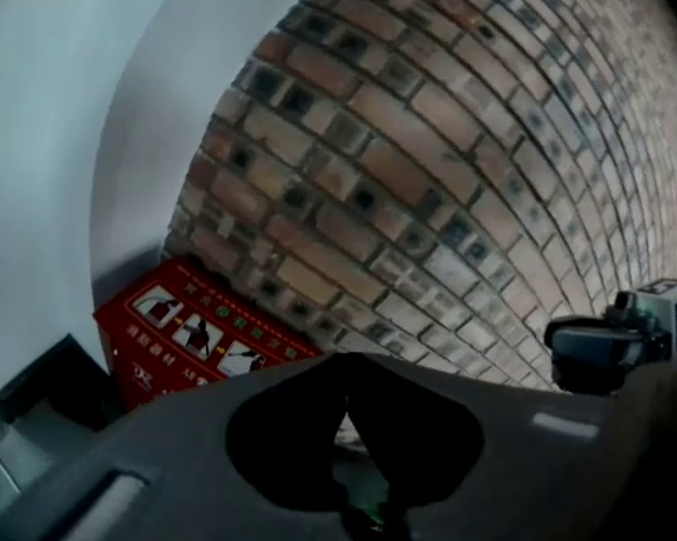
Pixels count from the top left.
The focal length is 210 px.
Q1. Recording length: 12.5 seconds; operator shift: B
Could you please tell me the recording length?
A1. 12.5 seconds

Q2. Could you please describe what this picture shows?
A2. A wide-angle view from a gripper shows a patterned brick wall beside a smooth pale surface, with a red box bearing pictures and writing at the lower left and a dark device at the right.

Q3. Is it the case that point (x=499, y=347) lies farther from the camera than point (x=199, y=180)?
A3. Yes.

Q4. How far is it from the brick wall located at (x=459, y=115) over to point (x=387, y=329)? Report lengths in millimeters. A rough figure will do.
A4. 401

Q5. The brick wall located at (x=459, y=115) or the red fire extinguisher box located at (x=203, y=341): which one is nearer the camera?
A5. brick wall

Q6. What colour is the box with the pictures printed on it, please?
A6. Red

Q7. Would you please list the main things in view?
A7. Brick wall, red box, pale surface, dark device, gripper

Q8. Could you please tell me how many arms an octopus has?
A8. Eight

